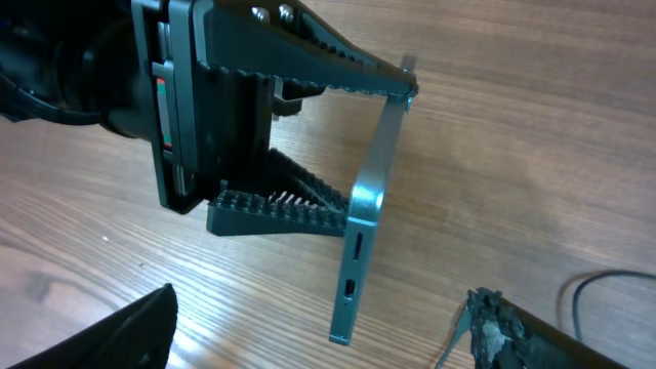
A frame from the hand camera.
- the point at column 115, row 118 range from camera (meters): 0.168
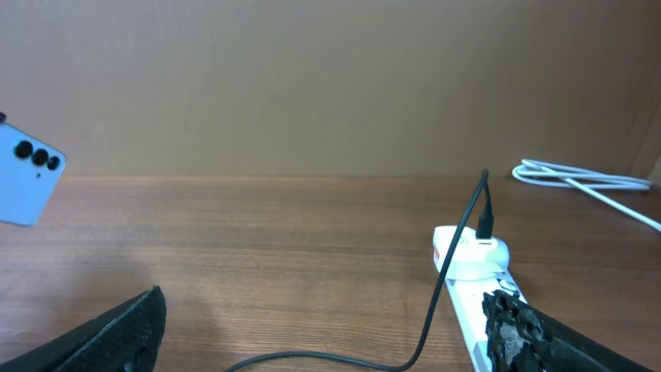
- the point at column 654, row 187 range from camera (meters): 0.581
